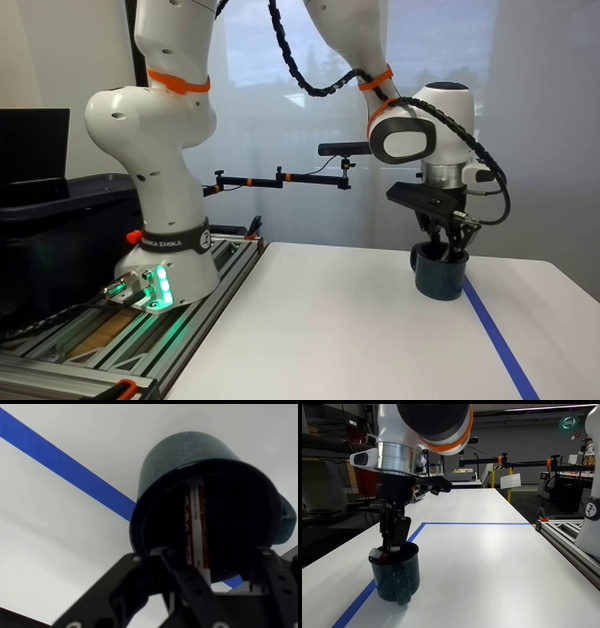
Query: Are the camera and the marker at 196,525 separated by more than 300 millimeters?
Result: no
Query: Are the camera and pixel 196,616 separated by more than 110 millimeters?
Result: no
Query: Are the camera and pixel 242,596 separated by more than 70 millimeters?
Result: yes
